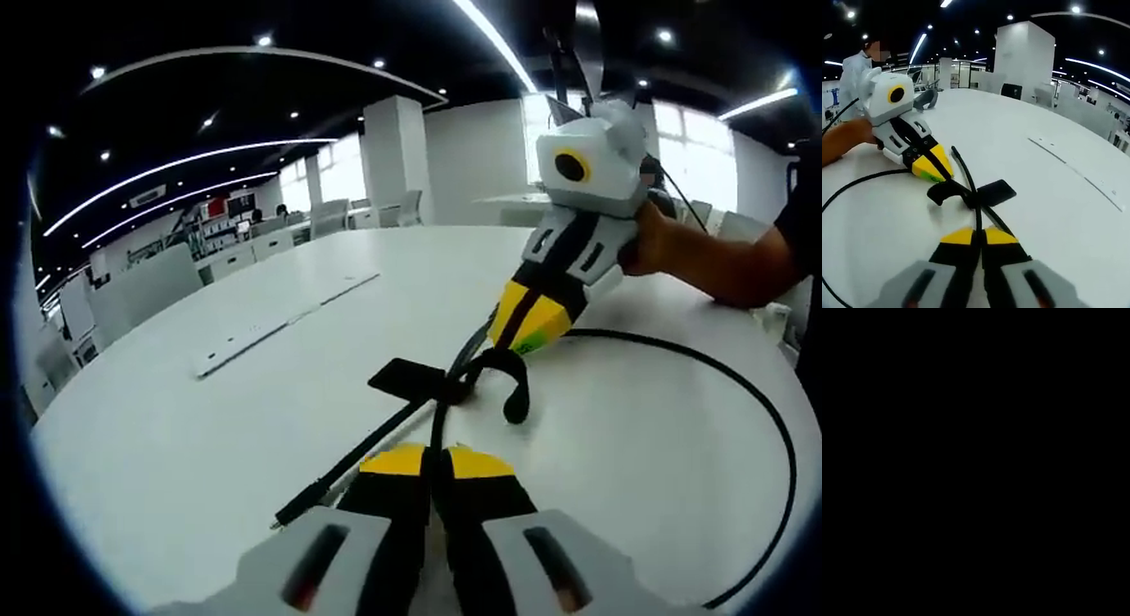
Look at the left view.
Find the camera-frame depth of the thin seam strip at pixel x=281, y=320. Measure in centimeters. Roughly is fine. 30 cm.
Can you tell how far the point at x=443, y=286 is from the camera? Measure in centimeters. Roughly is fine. I'd estimate 33 cm.
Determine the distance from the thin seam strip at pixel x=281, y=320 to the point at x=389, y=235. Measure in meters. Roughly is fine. Around 0.52 m.
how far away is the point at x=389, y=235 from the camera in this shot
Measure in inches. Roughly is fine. It's about 30 in away.
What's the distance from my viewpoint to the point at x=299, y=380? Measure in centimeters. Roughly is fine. That's 19 cm.
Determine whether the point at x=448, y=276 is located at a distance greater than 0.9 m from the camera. No
